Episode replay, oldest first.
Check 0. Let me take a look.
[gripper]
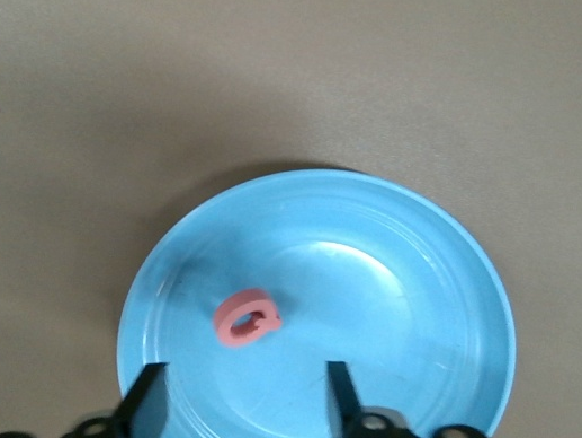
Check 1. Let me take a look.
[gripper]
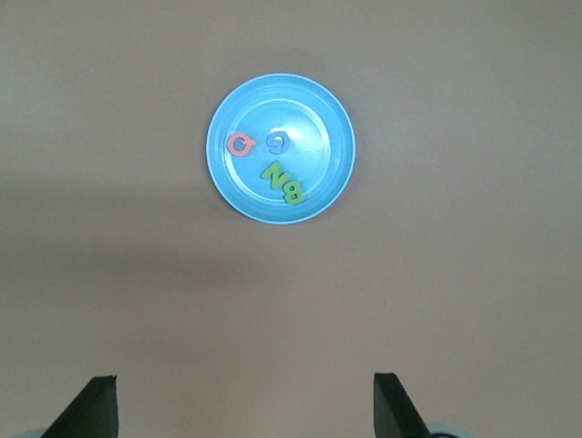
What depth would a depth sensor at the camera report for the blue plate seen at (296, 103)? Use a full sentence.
The blue plate seen at (296, 103) has a depth from the camera of 0.588 m.
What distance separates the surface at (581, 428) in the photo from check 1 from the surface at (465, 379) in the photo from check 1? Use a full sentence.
Measured point to point, the surface at (581, 428) in the photo from check 1 and the surface at (465, 379) in the photo from check 1 are 0.204 m apart.
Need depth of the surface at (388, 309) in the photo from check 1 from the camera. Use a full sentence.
Measured from the camera, the surface at (388, 309) in the photo from check 1 is 0.643 m away.
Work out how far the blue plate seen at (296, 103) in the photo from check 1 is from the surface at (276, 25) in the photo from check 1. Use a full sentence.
The blue plate seen at (296, 103) in the photo from check 1 and the surface at (276, 25) in the photo from check 1 are 0.105 m apart.
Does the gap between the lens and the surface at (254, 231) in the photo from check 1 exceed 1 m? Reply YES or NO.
NO.
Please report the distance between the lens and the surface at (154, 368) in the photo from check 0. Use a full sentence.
The surface at (154, 368) in the photo from check 0 lies at roughly 0.146 m from the camera.
